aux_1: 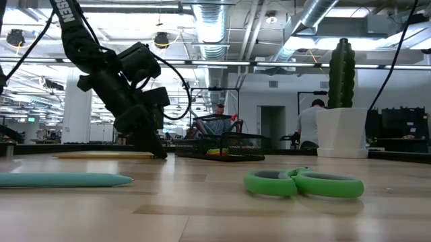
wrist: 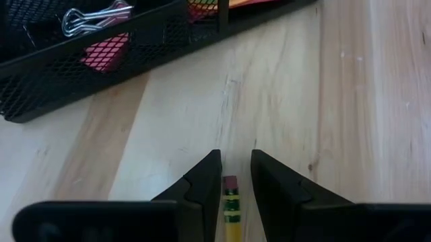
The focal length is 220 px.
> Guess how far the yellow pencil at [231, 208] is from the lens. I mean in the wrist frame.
0.102m
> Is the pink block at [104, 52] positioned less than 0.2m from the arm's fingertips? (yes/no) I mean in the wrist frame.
yes
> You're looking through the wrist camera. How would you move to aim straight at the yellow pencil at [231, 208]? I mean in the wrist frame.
left by 0.003m / down by 0.017m
